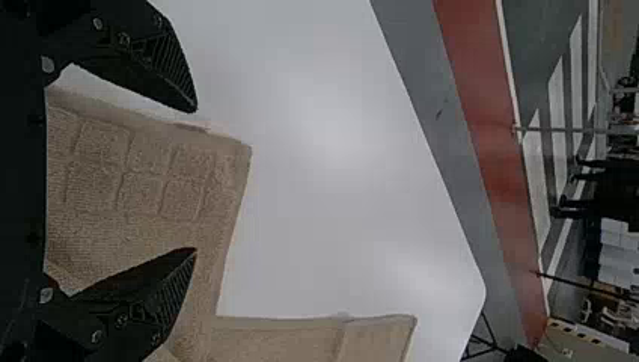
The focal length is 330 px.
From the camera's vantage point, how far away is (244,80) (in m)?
0.283

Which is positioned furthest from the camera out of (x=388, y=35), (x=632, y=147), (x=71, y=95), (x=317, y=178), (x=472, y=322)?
(x=632, y=147)

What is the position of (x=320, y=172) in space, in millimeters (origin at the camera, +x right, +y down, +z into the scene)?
(1, -8, 360)

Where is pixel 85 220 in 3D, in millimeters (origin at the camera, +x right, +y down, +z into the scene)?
(-153, 27, 210)

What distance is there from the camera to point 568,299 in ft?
23.264

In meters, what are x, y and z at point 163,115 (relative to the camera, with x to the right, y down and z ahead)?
(-0.116, -0.048, 0.241)

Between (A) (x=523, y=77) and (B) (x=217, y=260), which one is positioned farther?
(A) (x=523, y=77)

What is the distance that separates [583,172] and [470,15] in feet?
16.827

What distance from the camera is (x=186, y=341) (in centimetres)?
27.6

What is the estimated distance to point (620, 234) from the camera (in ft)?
22.841

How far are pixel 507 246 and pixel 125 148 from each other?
13.295 ft

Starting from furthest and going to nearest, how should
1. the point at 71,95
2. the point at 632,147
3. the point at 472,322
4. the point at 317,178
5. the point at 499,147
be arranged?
the point at 632,147 > the point at 499,147 > the point at 472,322 > the point at 317,178 > the point at 71,95

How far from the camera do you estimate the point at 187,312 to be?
27.5 cm

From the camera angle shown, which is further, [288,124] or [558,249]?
[558,249]

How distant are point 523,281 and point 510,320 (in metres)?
0.566

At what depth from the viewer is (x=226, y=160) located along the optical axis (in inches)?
10.32

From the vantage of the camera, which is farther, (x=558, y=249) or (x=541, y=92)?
(x=558, y=249)

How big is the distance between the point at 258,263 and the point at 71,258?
152 millimetres

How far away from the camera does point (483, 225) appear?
115.49 inches

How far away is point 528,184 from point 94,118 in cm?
439.2

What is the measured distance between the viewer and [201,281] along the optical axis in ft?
0.893

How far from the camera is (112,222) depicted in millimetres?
220

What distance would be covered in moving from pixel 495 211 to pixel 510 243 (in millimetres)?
751
